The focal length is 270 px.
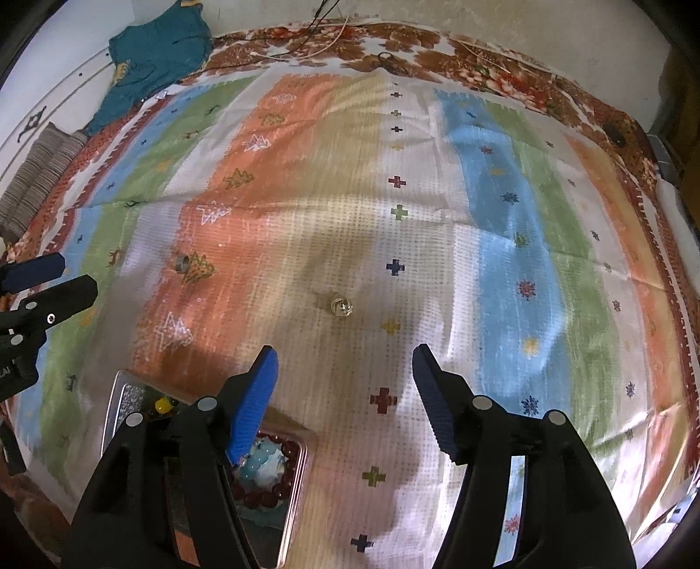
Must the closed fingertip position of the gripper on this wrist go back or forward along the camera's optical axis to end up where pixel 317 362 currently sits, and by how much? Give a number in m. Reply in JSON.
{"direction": "forward", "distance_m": 0.074}

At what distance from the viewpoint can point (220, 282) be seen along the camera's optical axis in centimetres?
23.1

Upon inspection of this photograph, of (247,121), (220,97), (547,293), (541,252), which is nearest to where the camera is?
(547,293)

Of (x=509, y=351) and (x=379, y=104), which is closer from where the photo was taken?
(x=509, y=351)

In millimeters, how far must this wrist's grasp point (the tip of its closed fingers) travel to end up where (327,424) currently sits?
85

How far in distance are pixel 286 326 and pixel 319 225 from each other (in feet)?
0.335

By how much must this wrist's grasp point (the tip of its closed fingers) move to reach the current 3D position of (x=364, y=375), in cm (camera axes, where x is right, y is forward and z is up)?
(1.0, 6.6, -3.1)

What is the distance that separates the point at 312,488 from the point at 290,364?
10.0 centimetres

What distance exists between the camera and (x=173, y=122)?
1.193ft

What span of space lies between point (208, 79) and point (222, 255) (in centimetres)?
58.4

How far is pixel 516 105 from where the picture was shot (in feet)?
1.421

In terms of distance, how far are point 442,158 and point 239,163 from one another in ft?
0.859

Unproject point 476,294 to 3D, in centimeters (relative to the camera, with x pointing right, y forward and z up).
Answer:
(11.6, 22.7, -0.7)

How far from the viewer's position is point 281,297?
0.744 ft

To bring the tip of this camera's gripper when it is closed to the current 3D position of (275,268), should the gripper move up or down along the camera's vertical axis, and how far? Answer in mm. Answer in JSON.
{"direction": "up", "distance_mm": 53}

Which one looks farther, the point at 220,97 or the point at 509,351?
the point at 220,97

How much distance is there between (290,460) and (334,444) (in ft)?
0.114

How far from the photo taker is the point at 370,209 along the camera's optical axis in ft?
0.831

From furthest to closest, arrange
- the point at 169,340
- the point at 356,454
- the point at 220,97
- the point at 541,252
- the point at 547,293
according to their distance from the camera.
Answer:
the point at 220,97 > the point at 541,252 > the point at 547,293 > the point at 169,340 > the point at 356,454

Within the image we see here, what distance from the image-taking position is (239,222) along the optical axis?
0.248 metres

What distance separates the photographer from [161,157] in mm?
311

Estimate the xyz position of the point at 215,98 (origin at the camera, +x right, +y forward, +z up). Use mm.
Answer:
(-270, 393, 379)

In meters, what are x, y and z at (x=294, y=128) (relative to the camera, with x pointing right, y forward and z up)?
(-0.079, 0.332, 0.226)

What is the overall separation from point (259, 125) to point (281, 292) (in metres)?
0.278

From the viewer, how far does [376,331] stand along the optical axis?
212 mm

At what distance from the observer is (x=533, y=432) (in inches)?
2.43

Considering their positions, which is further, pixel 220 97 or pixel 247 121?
pixel 220 97
